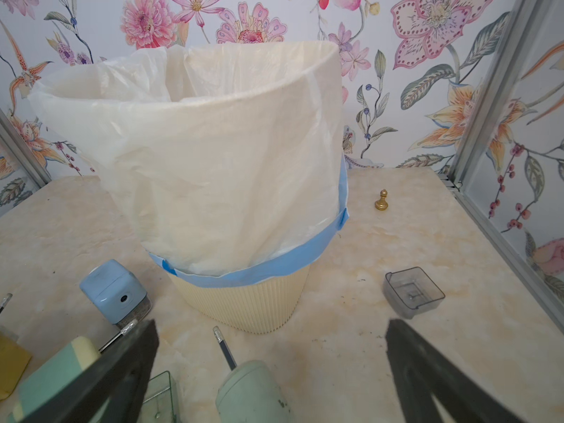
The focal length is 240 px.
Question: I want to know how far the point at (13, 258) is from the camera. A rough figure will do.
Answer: Somewhere near 47 centimetres.

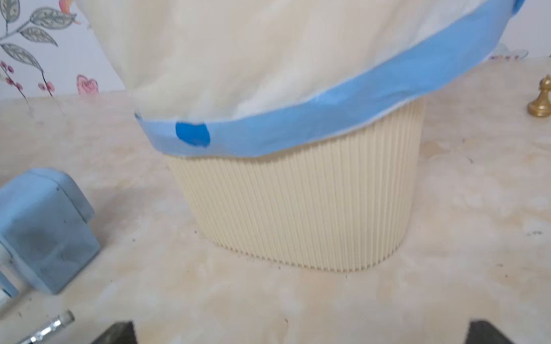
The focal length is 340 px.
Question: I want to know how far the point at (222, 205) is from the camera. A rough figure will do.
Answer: Somewhere near 26 centimetres.

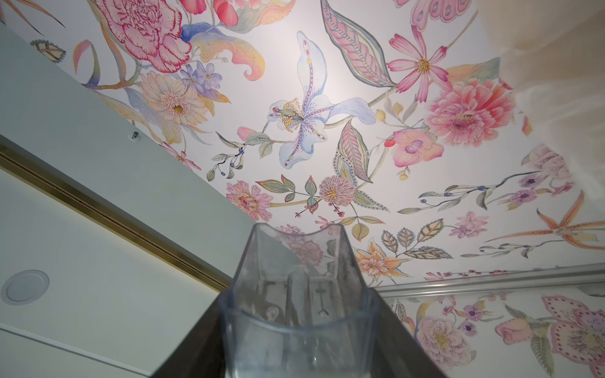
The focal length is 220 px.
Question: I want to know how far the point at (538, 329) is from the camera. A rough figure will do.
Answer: Somewhere near 55 centimetres.

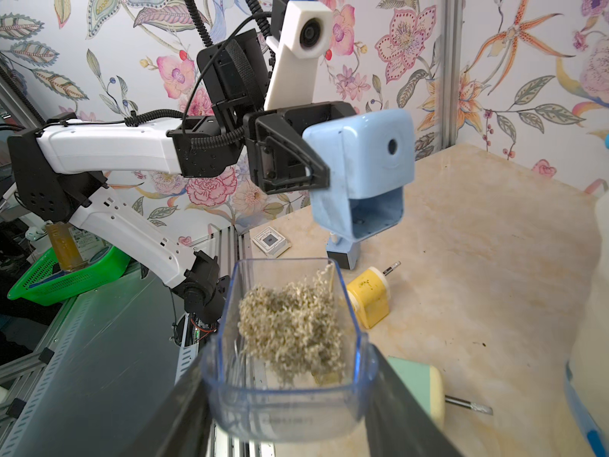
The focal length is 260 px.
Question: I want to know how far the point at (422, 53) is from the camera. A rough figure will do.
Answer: Somewhere near 71 centimetres.

